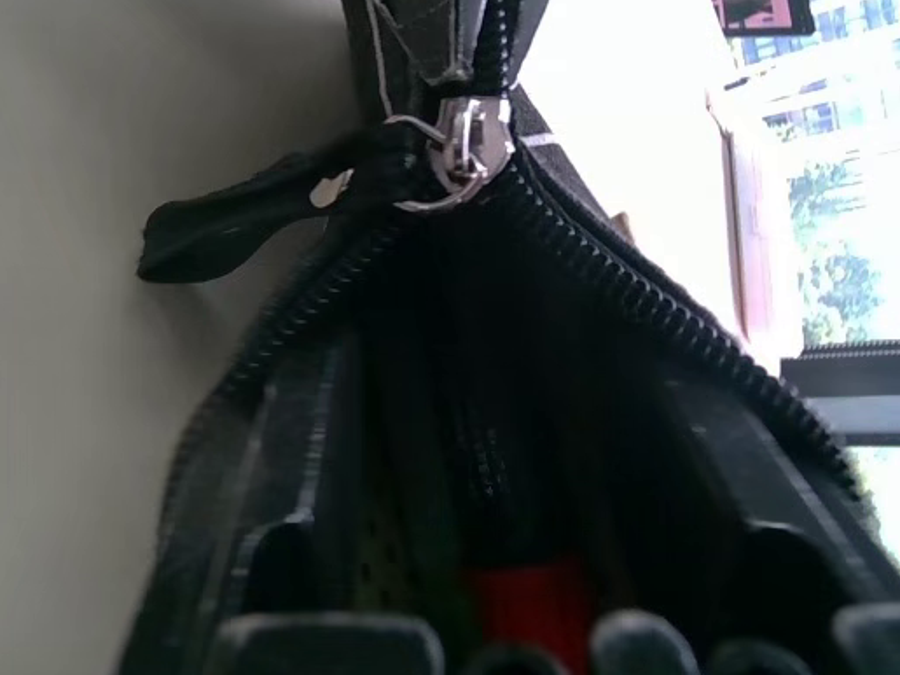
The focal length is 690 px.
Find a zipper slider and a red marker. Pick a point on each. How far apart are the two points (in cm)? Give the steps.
Zipper slider: at (462, 160), depth: about 7.2 cm
Red marker: at (532, 605), depth: about 7.7 cm
Gap across the image: about 5.0 cm
Depth gap = 7.7 - 7.2 = 0.5 cm
Distance = sqrt(gap across the image^2 + depth gap^2) = sqrt(5.0^2 + 0.5^2) = 5.0 cm
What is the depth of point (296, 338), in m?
0.07
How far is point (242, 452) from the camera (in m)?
0.06
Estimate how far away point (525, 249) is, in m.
0.08
